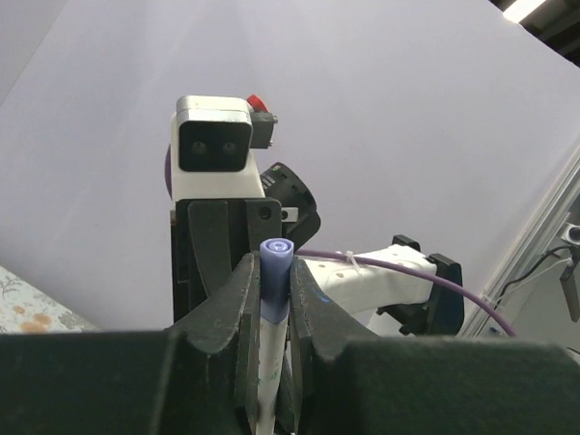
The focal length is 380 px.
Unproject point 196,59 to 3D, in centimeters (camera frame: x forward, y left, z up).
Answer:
(75.8, 18.9, 31.9)

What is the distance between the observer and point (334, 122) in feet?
2.476

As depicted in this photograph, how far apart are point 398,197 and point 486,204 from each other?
0.577 ft

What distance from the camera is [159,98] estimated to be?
762mm

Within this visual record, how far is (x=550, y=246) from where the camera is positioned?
72.3 cm

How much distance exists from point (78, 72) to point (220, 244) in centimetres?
75.4

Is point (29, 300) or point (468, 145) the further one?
point (468, 145)

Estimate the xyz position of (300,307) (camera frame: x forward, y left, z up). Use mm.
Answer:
(95, -3, -23)

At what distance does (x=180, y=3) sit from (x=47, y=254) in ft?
1.909

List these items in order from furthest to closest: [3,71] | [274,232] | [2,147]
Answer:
[2,147] → [3,71] → [274,232]

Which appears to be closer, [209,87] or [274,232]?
[274,232]

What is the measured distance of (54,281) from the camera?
760 millimetres

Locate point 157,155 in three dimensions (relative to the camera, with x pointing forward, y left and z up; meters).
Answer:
(0.762, 0.269, 0.126)

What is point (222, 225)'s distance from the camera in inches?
8.23

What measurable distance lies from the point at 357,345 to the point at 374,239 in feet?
2.413

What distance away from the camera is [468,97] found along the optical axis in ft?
2.481

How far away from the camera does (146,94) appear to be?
762 mm

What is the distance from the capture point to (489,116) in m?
0.755

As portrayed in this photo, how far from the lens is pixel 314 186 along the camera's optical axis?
75.2cm

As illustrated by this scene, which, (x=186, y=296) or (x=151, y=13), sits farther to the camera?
(x=151, y=13)

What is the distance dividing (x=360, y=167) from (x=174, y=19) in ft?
1.576

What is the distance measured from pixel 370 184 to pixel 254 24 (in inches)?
15.55

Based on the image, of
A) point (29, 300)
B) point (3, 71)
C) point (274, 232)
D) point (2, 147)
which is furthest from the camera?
point (2, 147)
